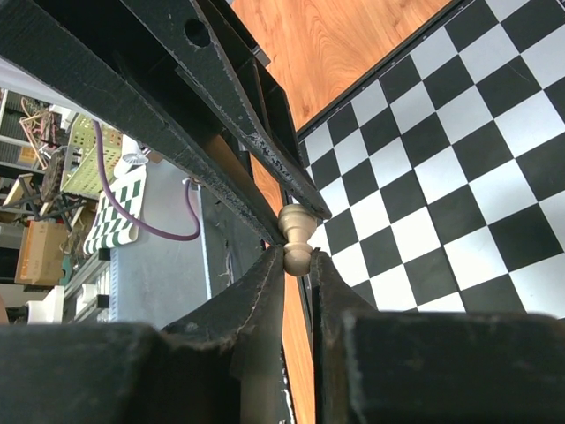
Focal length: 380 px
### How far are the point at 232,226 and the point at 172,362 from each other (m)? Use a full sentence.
In the real scene, the point at 232,226 and the point at 172,362 are separated by 0.500 m, point to point.

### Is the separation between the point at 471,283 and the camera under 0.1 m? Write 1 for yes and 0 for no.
0

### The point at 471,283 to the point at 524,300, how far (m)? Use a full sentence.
Measured point to point, the point at 471,283 and the point at 524,300 are 0.035 m apart.

